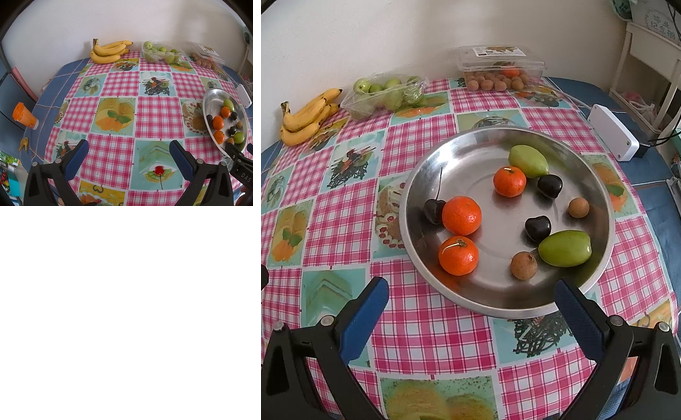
<question>Of the spot at (x=59, y=135) and the spot at (x=206, y=125), which sits deeper in the scene?</question>
<answer>the spot at (x=59, y=135)</answer>
<question>The spot at (x=48, y=125) — depth?</question>
<answer>around 278 mm</answer>
<question>Estimate how far from the lens the spot at (x=121, y=121) is.</question>
<answer>around 247 mm</answer>
<question>Estimate depth: the spot at (x=69, y=160).</question>
<answer>around 64 mm</answer>
<question>Q: distance between the spot at (x=206, y=106) and the spot at (x=121, y=121)?</question>
<answer>around 256 mm</answer>
<question>How far does the spot at (x=161, y=70) lie from the point of view of this shot?</question>
<answer>around 330 mm</answer>
<question>How far off is the spot at (x=206, y=106) from whoever took this picture?</question>
<answer>around 222 mm</answer>
<question>How much distance lies between the spot at (x=161, y=70) and the spot at (x=48, y=125), point to point?</question>
<answer>around 483 mm</answer>
